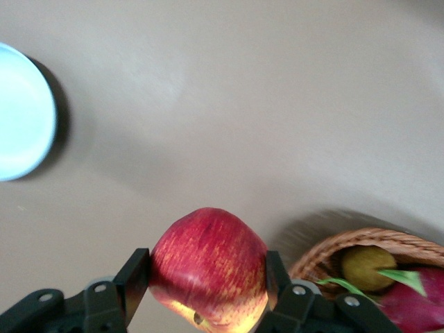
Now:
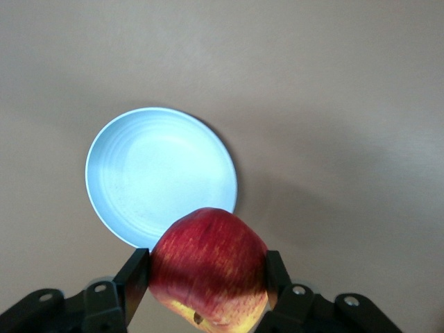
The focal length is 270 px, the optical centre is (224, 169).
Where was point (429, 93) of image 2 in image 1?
[213, 44]
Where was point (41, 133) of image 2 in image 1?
out of view
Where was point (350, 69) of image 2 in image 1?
[152, 23]
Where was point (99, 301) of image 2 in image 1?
on the gripper
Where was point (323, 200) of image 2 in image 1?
[139, 136]
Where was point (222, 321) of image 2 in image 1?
moved
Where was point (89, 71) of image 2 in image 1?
out of view
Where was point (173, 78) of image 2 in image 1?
[12, 24]
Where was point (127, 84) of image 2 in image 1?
out of view
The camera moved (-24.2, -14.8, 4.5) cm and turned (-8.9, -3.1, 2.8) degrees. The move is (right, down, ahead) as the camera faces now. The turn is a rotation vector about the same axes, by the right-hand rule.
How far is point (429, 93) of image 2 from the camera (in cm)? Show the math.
Same point in image 1: (213, 44)
Lens distortion: small
Corrected for the turn = (213, 44) rotated by (8.9, 3.1, -2.8) degrees = (220, -11)
Shift in x = 220 - 429 = -209 px
Pixels from centre = 220 - 224 = -4 px
Depth = (focal length * move right - pixels from centre * move ahead) / shift = (270 * (-24.2) - (-4) * 4.5) / (-209) = (-6534 - (-18)) / (-209) = -6516 / (-209) = 31.2 cm
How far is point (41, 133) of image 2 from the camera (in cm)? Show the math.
Same point in image 1: out of view, so can't triangulate
Estimated depth ≈ 36.9 cm
